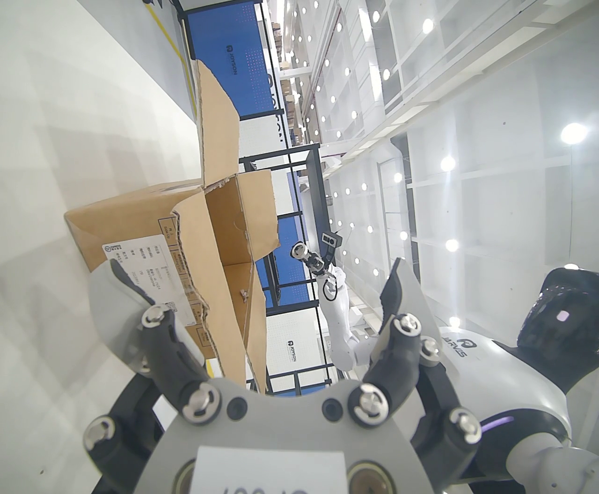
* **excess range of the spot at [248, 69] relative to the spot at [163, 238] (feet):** 8.6
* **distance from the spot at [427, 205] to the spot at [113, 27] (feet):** 17.5
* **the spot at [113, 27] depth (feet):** 4.3
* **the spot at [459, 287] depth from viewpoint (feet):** 14.4
